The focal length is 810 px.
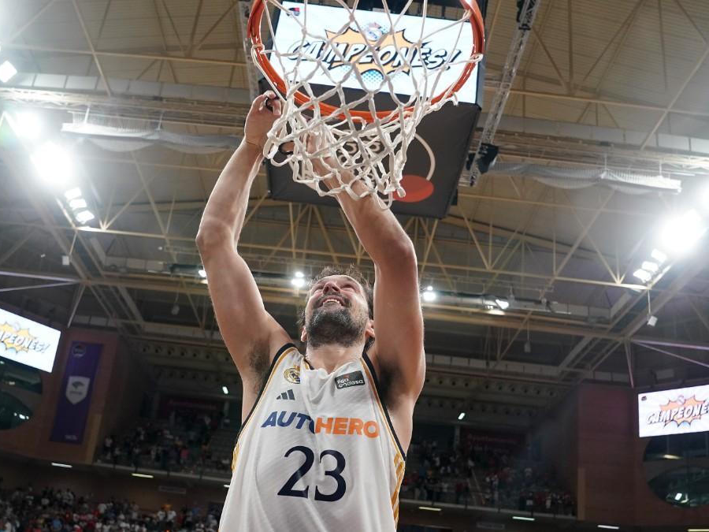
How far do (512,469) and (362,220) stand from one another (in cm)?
2852

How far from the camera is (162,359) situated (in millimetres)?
30026

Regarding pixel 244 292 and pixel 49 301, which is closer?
pixel 244 292

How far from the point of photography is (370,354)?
2337mm

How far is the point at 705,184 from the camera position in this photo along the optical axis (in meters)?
14.4

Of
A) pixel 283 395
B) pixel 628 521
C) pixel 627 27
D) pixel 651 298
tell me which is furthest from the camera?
pixel 628 521

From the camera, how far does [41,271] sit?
22.0m

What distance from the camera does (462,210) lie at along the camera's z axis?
2058 cm

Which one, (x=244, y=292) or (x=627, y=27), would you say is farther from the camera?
(x=627, y=27)

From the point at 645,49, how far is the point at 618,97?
1.40 m

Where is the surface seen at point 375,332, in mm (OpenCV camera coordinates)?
(60, 190, 2334)

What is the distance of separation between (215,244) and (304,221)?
20.0 meters

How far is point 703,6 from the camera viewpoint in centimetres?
1257

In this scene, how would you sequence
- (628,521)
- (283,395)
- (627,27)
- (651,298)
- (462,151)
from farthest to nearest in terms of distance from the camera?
1. (628,521)
2. (651,298)
3. (627,27)
4. (462,151)
5. (283,395)

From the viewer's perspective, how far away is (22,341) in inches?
933

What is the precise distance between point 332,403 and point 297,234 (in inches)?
789

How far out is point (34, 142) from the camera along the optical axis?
46.3 ft

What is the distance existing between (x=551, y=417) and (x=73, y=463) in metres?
16.4

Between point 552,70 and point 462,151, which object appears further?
point 552,70

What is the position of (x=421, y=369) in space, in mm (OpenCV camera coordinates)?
(186, 289, 2282)

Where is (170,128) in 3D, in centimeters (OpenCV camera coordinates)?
(-401, -300, 1764)

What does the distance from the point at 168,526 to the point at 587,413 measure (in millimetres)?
13590

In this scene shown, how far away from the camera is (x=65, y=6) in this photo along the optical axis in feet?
45.1
